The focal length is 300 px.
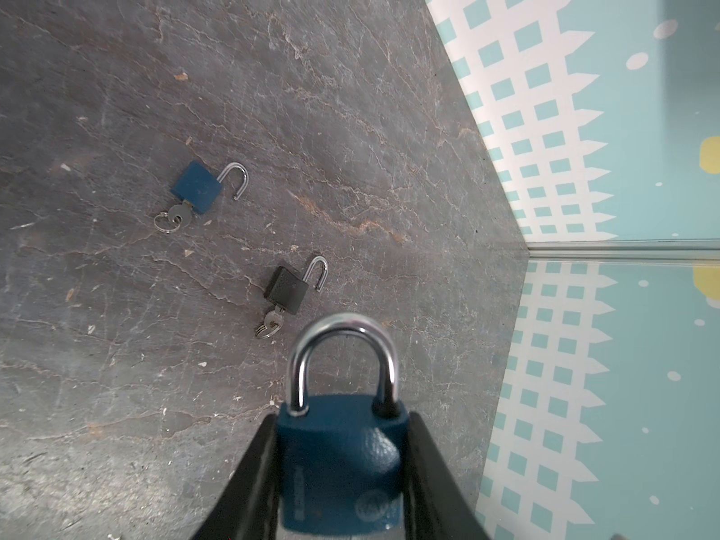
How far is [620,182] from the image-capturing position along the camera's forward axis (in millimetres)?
578

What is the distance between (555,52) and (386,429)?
556 millimetres

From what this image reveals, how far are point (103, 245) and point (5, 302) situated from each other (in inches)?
1.92

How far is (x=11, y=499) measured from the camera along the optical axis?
0.146 m

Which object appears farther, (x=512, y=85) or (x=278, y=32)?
(x=512, y=85)

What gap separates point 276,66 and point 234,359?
0.229 metres

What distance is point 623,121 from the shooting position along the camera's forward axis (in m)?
0.490

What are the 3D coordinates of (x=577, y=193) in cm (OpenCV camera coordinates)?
(43.0, -14.3, 63.1)

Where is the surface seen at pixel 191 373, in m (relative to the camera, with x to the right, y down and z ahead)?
(-0.121, 0.069, 0.208)

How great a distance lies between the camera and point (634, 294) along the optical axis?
654 mm

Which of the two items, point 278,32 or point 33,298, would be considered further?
point 278,32

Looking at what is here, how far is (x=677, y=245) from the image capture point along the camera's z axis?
0.633 metres

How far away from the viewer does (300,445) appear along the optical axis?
0.079 meters

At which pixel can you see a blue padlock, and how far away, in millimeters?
(339, 467), 80 millimeters

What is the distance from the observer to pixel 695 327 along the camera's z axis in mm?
582

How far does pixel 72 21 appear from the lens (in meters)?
0.152

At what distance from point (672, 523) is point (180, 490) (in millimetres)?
679

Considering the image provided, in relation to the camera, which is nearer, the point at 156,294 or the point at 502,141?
the point at 156,294
